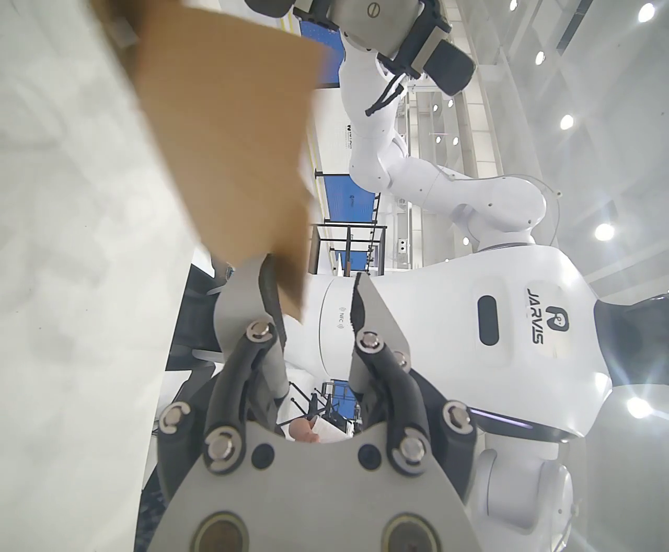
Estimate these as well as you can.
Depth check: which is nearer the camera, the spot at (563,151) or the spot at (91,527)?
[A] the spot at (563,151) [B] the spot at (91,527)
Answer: [B] the spot at (91,527)
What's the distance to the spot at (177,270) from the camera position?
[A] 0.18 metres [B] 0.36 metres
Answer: [B] 0.36 metres
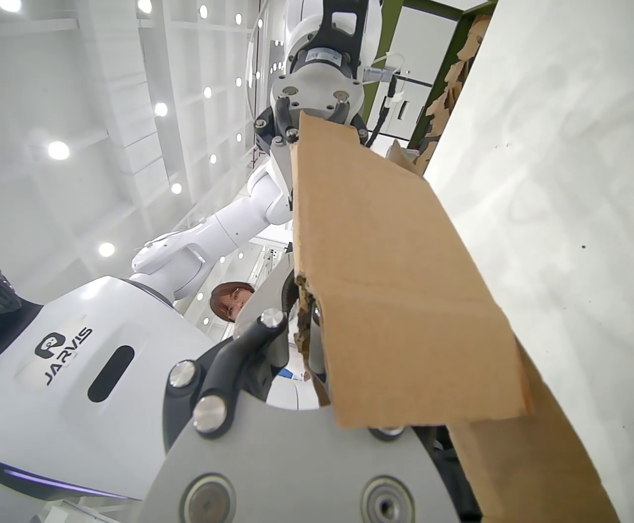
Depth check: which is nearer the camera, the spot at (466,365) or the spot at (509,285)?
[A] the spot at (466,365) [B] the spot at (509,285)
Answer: [A] the spot at (466,365)
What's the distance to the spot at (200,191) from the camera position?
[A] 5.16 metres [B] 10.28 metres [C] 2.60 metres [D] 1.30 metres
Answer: [A] 5.16 metres
